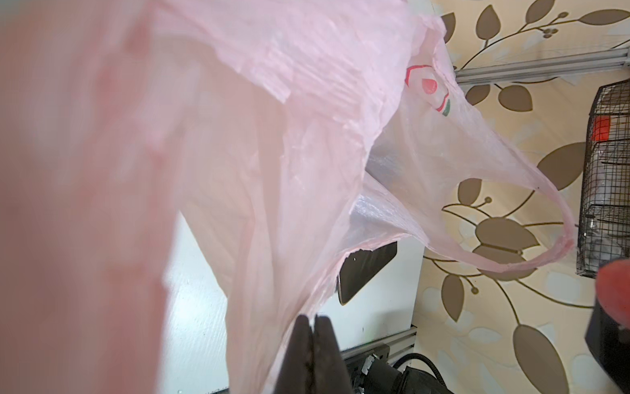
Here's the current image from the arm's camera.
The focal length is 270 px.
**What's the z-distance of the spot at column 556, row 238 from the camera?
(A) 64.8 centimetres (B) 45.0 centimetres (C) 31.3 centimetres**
A

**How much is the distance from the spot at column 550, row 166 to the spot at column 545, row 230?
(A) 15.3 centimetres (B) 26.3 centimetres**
A

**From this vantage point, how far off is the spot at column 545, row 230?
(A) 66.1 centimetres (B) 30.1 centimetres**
A

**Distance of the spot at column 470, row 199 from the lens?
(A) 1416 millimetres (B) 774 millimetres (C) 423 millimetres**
B

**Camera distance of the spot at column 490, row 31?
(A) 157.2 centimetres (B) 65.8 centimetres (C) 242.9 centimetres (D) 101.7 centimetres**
B

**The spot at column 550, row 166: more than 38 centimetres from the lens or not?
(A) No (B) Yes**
B

